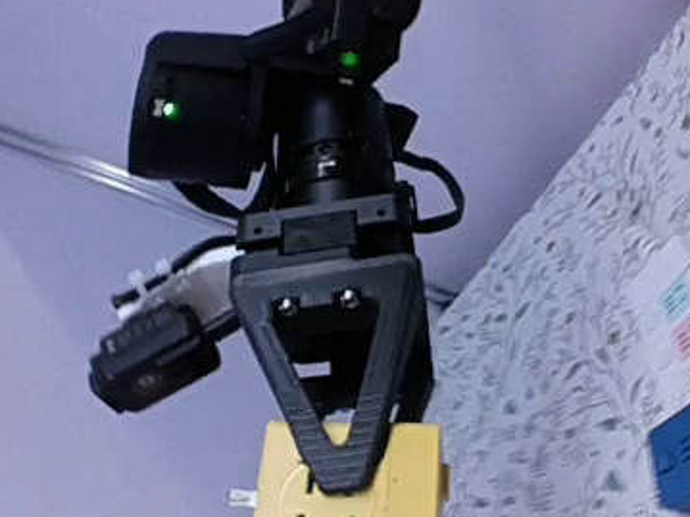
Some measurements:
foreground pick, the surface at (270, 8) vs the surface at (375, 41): The surface at (375, 41).
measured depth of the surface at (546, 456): 63.7 centimeters.
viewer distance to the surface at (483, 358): 84.8 centimeters.
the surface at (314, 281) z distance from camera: 21.5 centimeters.
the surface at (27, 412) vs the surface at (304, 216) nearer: The surface at (304, 216).
